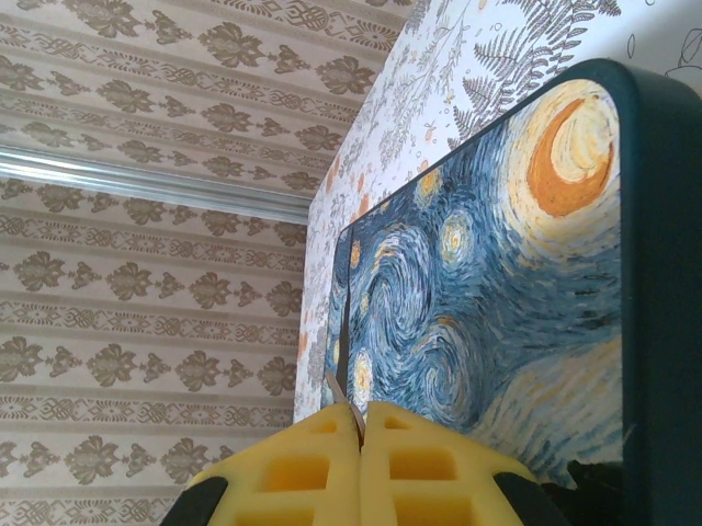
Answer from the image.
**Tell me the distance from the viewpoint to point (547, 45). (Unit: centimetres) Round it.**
20 centimetres

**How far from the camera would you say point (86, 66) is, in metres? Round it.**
0.53 metres

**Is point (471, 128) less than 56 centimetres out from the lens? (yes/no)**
yes

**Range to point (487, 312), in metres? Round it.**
0.09 metres

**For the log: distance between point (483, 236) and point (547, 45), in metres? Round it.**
0.15 metres

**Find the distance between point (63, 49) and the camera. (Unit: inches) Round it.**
20 inches

